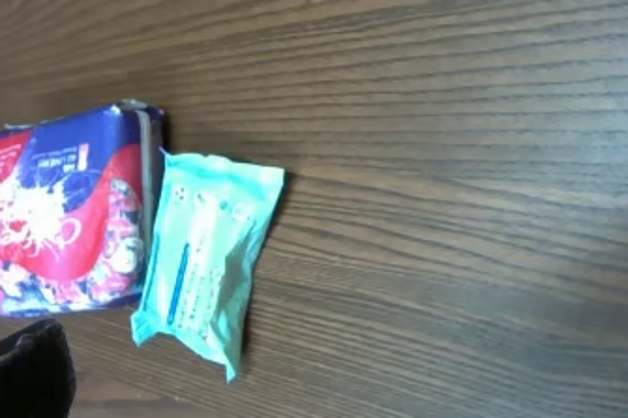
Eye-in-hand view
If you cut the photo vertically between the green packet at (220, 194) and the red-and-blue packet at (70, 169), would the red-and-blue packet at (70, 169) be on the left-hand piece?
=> Yes
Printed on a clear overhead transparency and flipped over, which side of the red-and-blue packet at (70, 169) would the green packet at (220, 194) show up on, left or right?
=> Left
